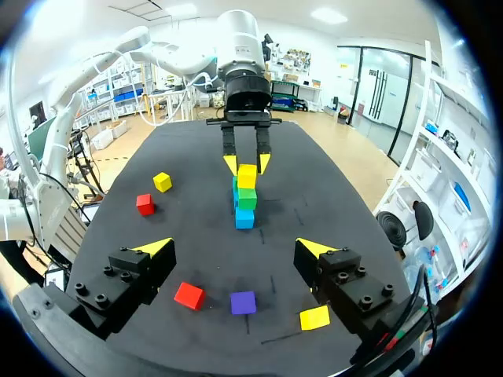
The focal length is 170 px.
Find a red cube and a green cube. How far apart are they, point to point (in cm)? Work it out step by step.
Red cube: pixel (144, 200), depth ≈ 29.5 cm
Green cube: pixel (247, 195), depth ≈ 27.6 cm
Gap across the image ≈ 20.7 cm
Depth gap = 29.5 − 27.6 = 1.9 cm
Total distance = √(gap across the image² + depth gap²) = √(20.7² + 1.9²) = 20.8 cm
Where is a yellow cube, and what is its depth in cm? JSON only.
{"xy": [161, 180], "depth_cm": 34.5}
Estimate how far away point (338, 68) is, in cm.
336.0
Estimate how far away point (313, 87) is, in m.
3.673
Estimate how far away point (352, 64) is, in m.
2.778
